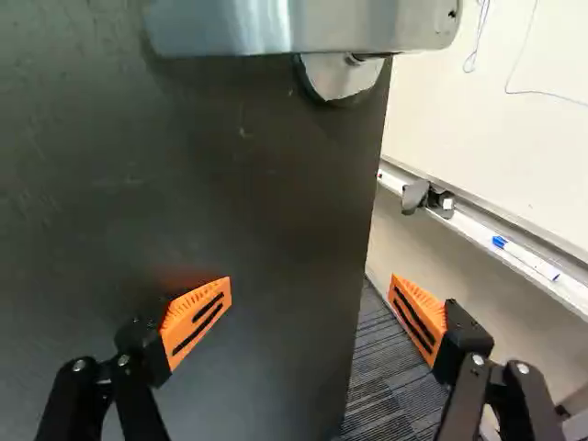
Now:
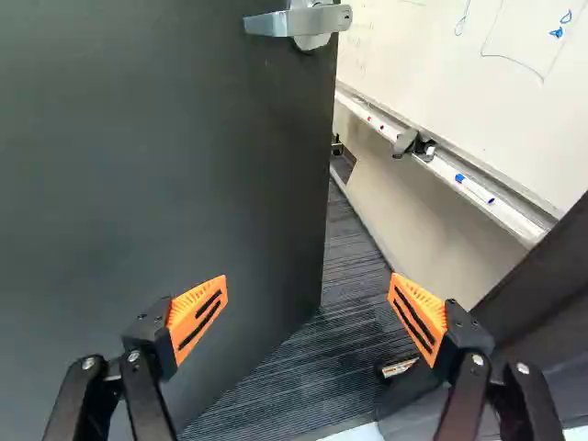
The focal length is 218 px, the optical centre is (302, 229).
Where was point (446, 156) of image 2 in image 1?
[470, 211]
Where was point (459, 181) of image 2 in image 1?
[500, 246]
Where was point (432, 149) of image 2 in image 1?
[449, 202]
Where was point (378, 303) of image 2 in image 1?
[401, 386]
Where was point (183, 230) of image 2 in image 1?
hidden
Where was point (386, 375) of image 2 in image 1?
out of view
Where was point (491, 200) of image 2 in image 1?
[556, 276]
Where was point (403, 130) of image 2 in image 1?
[407, 178]
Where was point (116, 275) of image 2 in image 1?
out of view
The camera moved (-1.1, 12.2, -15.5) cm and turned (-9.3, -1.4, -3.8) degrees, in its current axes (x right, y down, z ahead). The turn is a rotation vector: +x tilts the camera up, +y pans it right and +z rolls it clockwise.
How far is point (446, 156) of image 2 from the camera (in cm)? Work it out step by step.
Same point in image 1: (470, 211)
Lens distortion: small
Without the rotation = (470, 211) rotated by (9.3, 1.4, 3.8) degrees = (485, 186)
Parallax in x = 485 - 446 = 39 px
Pixels from centre = 485 - 302 = 183 px
Depth = (focal length · move right - pixels from centre · move ahead) / parallax = (218 · (-1.1) - 183 · (-15.5)) / 39 = (-239.8 - (-2836.5)) / 39 = 2596.7 / 39 = 66.6 cm
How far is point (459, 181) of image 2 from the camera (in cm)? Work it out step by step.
Same point in image 1: (500, 246)
Lens distortion: small
Without the rotation = (500, 246) rotated by (9.3, 1.4, 3.8) degrees = (509, 224)
Parallax in x = 509 - 459 = 50 px
Pixels from centre = 509 - 302 = 207 px
Depth = (focal length · move right - pixels from centre · move ahead) / parallax = (218 · (-1.1) - 207 · (-15.5)) / 50 = (-239.8 - (-3208.5)) / 50 = 2968.7 / 50 = 59.4 cm
